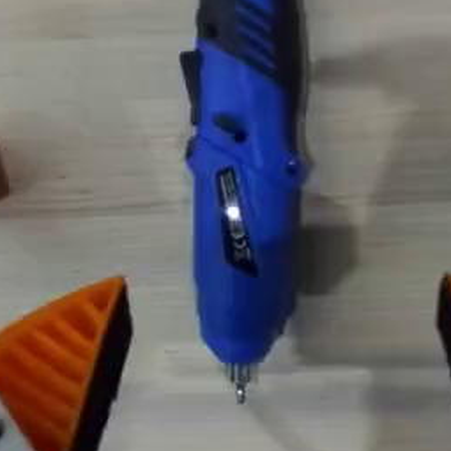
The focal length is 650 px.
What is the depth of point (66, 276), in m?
0.351
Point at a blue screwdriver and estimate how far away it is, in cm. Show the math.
Position in the image: (241, 66)
Endpoints: (193, 178), (304, 175)
Size in pixels = sqrt((304 - 193)**2 + (178 - 175)**2) = 111 px
True size ~ 5.2 cm
Distance from the camera = focal length * true size / size in pixels = 650 * 5.2 / 111 = 30.5 cm
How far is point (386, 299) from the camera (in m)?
0.339
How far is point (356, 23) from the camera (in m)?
0.316
